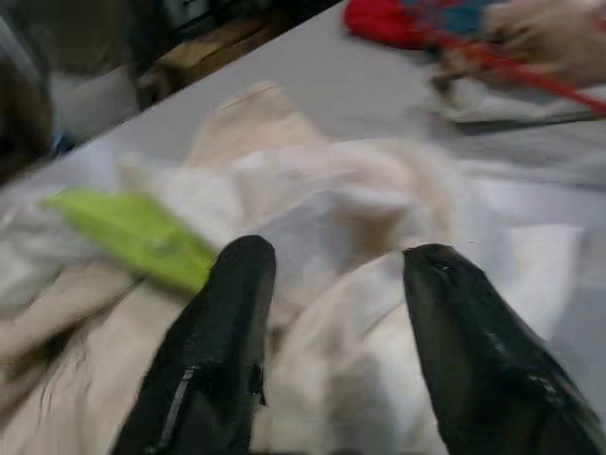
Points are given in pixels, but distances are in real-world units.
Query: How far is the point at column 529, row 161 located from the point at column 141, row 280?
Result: My estimate is 0.277 m.
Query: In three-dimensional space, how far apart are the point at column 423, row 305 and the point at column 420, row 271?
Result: Estimated: 0.008 m.
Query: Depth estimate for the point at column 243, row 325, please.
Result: I'd say 0.067 m.
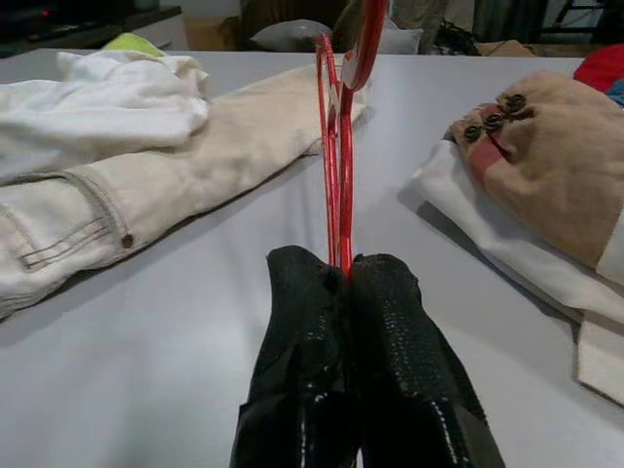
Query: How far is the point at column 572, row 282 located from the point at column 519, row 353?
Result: My estimate is 0.046 m.
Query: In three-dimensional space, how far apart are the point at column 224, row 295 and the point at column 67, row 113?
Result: Estimated: 0.164 m.
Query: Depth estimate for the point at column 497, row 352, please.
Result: I'd say 0.196 m.
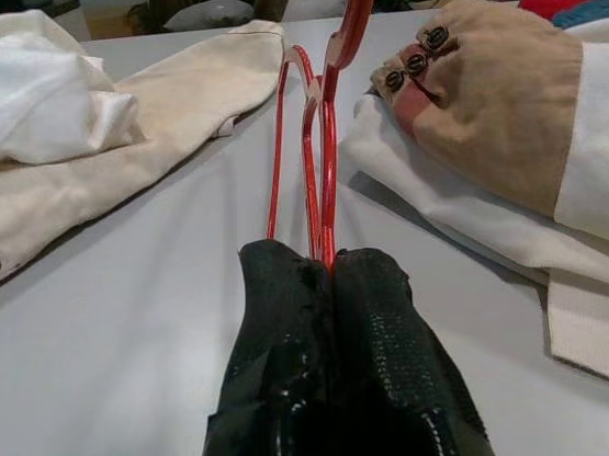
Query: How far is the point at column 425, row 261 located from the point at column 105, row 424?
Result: My estimate is 0.154 m.
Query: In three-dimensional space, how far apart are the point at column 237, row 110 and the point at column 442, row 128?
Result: Estimated: 0.208 m.
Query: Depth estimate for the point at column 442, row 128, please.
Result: I'd say 0.209 m.
